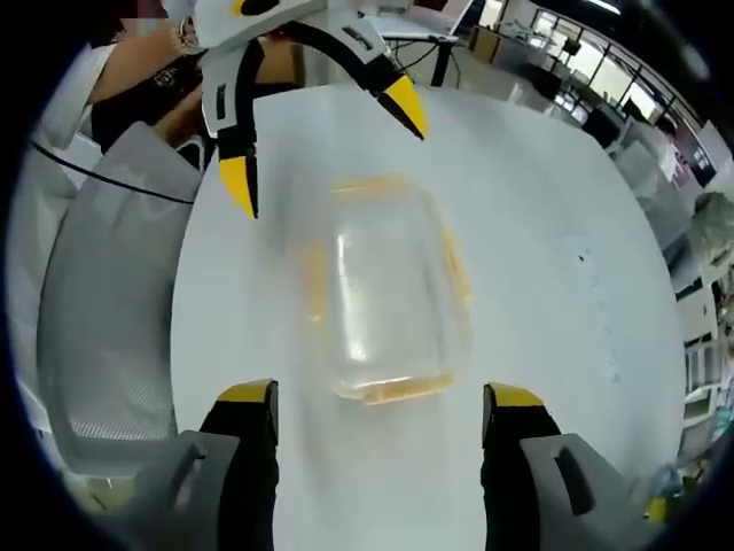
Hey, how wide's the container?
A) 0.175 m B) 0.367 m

A)

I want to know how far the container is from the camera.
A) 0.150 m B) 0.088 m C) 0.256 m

C)

